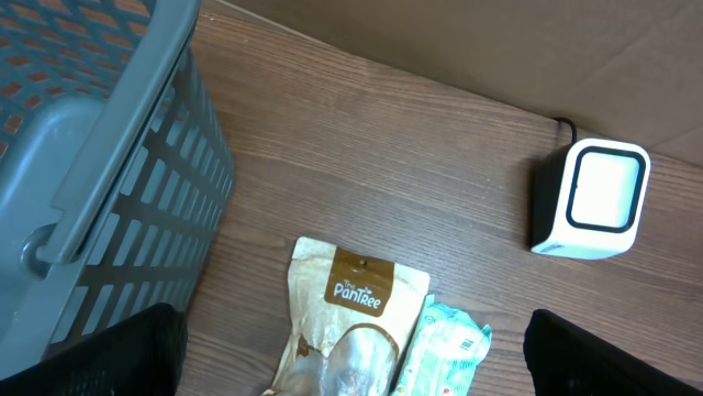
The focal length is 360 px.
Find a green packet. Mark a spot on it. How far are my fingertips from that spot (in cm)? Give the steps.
Where the fingertips would meet: pixel (349, 325), depth ≈ 9.5 cm
Green packet: pixel (450, 344), depth ≈ 37.4 cm
Ahead = object depth − fingertip depth = 37.4 − 9.5 = 27.9 cm
Right of the fingertips ≈ 10.4 cm
Down from the fingertips ≈ 11.9 cm
Straight-line distance = √(ahead² + right² + down²) = √(27.9² + 10.4² + 11.9²) = 32.1 cm
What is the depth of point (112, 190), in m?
0.155
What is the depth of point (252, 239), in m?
0.408
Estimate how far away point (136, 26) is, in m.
0.265
